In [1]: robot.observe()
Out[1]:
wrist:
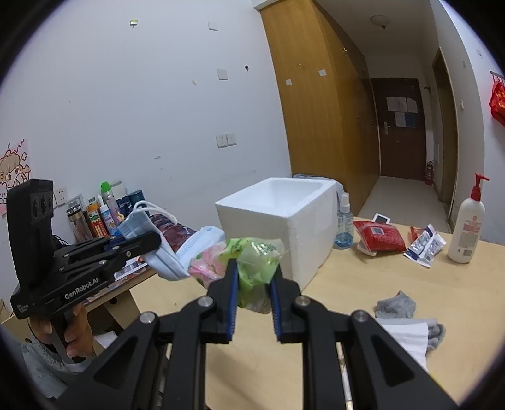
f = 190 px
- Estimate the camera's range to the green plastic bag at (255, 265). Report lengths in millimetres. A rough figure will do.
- About 104 millimeters.
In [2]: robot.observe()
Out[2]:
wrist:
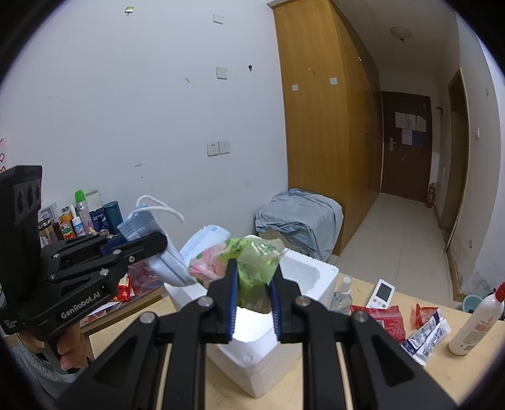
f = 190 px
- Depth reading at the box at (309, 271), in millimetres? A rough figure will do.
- About 256 millimeters.
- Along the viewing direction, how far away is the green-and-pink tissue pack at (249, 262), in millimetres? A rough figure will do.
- About 108 millimeters.
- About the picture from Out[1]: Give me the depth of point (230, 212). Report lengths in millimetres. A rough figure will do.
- About 335 millimeters.
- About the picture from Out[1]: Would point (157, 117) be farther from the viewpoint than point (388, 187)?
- No.
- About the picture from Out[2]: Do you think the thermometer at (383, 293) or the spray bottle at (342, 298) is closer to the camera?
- The spray bottle.
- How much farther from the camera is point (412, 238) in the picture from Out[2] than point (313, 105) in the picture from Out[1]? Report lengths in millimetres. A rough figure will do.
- 257 millimeters.
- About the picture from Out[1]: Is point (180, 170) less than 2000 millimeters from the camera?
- Yes.
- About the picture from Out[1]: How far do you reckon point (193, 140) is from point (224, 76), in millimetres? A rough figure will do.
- About 580 millimeters.
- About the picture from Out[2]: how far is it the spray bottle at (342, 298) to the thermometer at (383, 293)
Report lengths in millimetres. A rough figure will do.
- About 160 millimeters.
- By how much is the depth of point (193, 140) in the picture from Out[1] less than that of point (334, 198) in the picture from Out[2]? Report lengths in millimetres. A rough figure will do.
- 416 millimeters.
